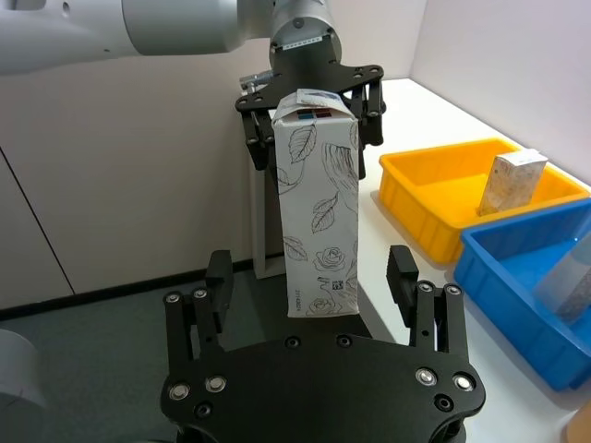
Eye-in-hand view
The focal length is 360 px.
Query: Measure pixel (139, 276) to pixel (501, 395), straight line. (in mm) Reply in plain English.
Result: Looks like 1216 mm.
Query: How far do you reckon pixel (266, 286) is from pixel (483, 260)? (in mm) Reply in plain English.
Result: Looks like 1064 mm.
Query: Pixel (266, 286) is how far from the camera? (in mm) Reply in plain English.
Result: 1386 mm.
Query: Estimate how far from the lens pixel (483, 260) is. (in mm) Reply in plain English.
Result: Depth: 393 mm.
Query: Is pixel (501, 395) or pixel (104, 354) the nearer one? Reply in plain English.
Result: That would be pixel (501, 395).
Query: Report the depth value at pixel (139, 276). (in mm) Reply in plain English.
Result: About 1298 mm.
